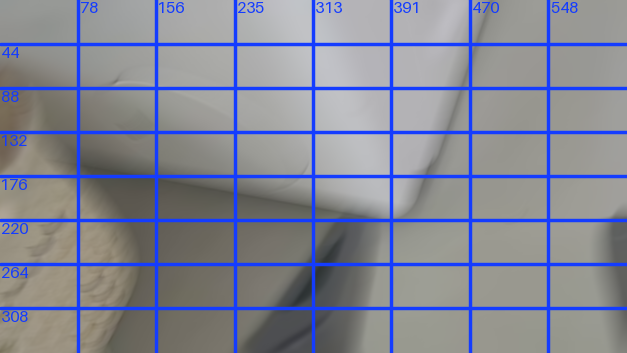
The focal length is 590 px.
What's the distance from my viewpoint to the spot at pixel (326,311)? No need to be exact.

9 centimetres

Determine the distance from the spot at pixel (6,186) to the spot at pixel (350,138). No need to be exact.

15 centimetres

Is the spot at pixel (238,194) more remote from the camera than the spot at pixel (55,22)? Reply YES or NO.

YES

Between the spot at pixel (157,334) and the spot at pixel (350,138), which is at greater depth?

the spot at pixel (157,334)

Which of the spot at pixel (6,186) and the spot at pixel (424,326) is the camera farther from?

the spot at pixel (424,326)

